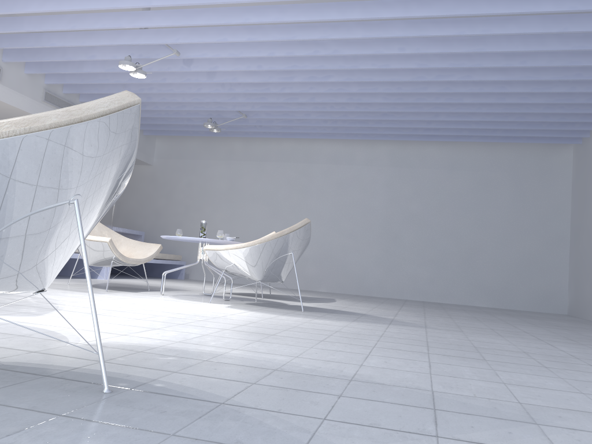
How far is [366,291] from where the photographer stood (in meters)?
8.26

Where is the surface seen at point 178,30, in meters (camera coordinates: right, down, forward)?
(-1.16, -1.89, 5.07)

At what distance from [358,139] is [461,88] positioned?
9.65ft

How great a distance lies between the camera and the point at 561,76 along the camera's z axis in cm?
517

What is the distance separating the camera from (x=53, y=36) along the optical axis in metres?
5.42

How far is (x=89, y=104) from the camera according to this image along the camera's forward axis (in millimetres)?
1221

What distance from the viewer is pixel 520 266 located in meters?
7.76

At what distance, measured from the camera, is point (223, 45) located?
5323 millimetres

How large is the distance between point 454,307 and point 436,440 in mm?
6139

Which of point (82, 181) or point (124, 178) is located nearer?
point (82, 181)

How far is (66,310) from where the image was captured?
287cm

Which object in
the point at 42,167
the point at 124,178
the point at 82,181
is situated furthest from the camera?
the point at 124,178

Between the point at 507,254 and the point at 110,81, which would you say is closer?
the point at 110,81

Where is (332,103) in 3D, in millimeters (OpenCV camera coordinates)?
(480, -1569, 6805)

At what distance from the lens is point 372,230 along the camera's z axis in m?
8.34

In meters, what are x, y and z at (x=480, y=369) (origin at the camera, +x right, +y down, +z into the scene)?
(0.73, 0.59, 2.04)

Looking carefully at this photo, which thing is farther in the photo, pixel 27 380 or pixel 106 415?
pixel 27 380

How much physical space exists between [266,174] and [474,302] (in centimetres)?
397

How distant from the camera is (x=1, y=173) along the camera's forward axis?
1.10 meters

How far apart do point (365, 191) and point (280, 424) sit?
295 inches

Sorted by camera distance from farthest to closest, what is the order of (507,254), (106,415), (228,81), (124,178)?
(507,254)
(228,81)
(124,178)
(106,415)

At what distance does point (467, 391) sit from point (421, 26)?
3693 millimetres

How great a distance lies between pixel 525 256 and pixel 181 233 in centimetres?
538
